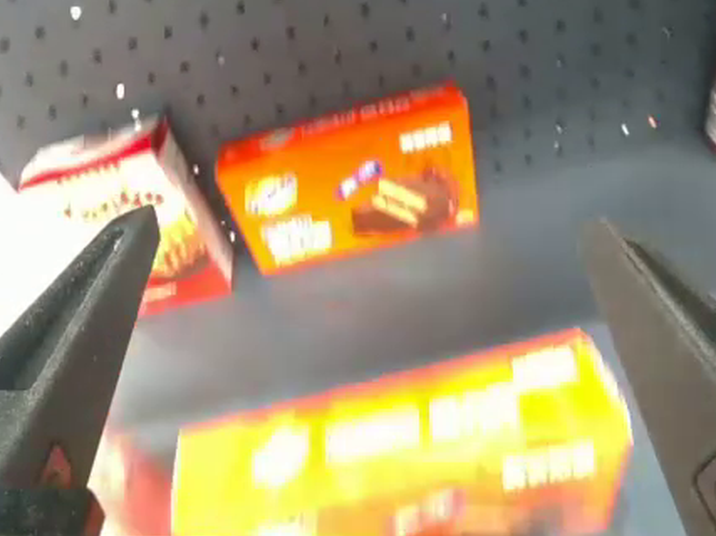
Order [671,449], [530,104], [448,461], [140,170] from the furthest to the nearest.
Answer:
[530,104], [140,170], [448,461], [671,449]

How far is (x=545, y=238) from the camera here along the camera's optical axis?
0.403 metres

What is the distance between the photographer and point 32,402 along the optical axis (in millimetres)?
71

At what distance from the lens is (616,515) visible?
26.9cm

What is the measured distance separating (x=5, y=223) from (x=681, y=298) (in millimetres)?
460

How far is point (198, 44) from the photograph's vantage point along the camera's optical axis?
34.6cm

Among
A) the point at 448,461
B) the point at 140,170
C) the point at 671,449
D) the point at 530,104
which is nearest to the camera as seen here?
the point at 671,449

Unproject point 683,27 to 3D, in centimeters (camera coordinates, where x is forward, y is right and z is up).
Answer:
(38.6, 22.3, 16.5)

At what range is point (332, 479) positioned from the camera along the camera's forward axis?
23.3 cm

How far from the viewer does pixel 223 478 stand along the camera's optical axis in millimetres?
243

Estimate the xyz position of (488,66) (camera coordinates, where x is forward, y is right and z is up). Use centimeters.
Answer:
(38.7, 9.1, 14.1)

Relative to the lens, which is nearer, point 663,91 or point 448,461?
point 448,461

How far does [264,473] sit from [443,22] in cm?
29.5

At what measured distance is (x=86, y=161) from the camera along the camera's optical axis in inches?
13.72

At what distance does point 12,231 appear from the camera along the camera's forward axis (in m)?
0.419

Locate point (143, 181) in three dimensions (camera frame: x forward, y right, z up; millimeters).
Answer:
(353, -141, 57)

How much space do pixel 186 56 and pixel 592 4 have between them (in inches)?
10.55

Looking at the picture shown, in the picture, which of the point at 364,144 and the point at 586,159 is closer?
the point at 364,144

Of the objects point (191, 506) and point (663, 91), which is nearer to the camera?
point (191, 506)

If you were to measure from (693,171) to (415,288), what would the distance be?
0.742ft

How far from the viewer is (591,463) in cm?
22.1

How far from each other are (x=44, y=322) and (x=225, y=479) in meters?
0.180

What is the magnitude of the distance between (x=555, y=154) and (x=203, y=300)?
30.1cm
